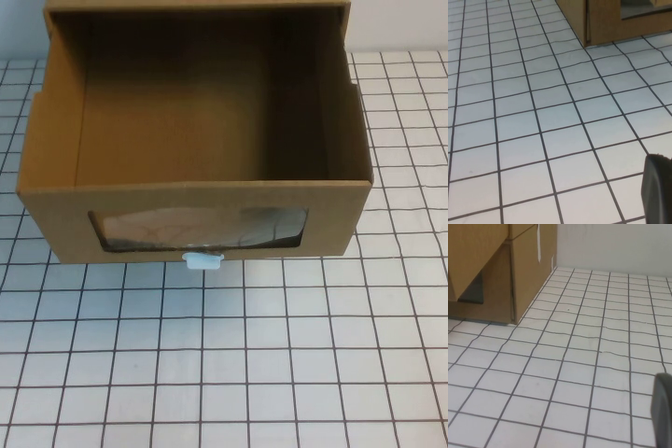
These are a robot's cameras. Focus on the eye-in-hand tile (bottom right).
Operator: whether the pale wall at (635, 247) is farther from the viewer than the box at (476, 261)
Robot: yes
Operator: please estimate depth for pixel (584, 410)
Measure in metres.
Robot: approximately 0.325 metres
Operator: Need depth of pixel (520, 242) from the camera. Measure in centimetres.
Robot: approximately 44.6 centimetres
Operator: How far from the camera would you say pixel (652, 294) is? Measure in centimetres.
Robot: approximately 63.1 centimetres
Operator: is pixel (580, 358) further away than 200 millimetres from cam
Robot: yes
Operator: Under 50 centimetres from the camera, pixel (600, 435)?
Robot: yes
